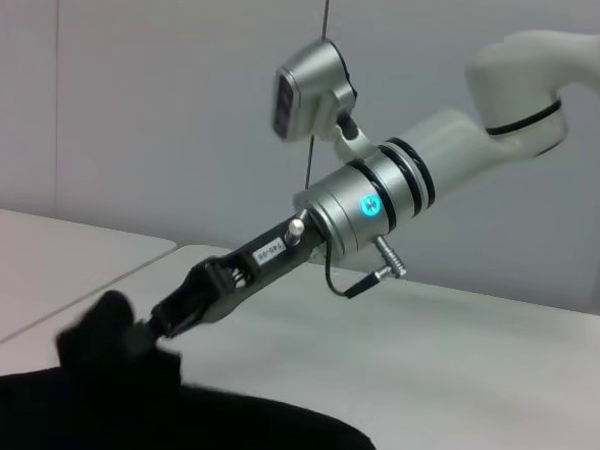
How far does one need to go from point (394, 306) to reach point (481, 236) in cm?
18.0

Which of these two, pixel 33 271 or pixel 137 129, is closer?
pixel 33 271

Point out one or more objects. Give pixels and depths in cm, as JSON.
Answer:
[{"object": "shirt", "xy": [136, 417], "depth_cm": 39.8}]

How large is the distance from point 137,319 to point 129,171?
0.345 m

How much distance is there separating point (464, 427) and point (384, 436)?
0.225ft

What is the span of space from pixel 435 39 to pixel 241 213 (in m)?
0.344

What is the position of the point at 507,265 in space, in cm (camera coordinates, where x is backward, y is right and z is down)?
(-81.5, 27.1, 5.3)

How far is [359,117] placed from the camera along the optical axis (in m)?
0.816

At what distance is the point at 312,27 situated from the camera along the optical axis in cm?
80.4

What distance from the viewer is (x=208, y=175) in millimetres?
872

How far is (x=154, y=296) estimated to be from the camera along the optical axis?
2.181 ft

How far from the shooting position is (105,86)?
0.873 meters

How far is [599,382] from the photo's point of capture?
1.891ft

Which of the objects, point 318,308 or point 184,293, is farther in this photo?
point 318,308

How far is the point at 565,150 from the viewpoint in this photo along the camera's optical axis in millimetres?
775

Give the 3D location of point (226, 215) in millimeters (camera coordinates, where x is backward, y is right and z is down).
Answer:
(-879, -105, -13)

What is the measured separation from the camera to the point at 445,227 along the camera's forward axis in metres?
0.822

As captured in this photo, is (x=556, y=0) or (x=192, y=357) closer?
(x=192, y=357)
